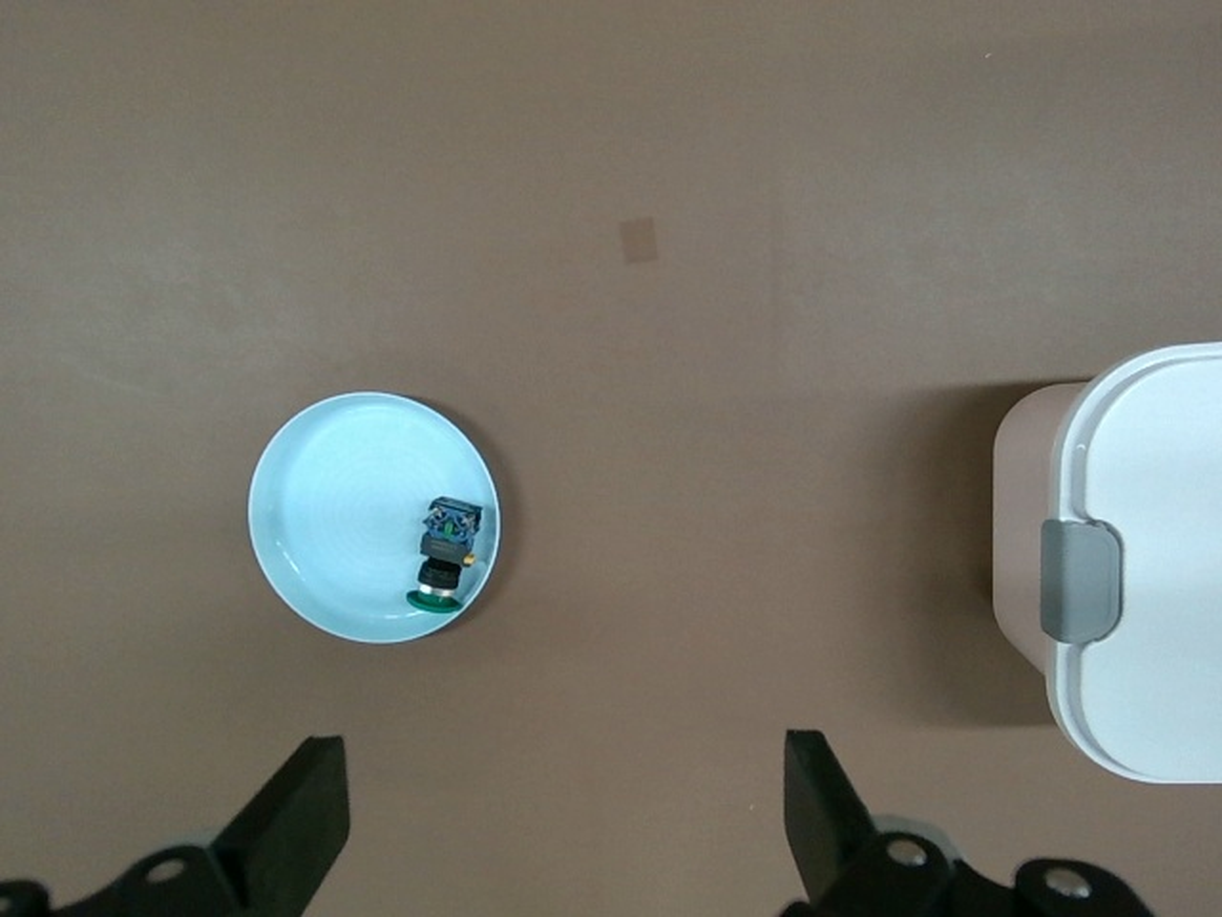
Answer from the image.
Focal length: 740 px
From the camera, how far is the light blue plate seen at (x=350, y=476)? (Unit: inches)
Its depth is about 21.5 inches.
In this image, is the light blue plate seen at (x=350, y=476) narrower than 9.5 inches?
yes
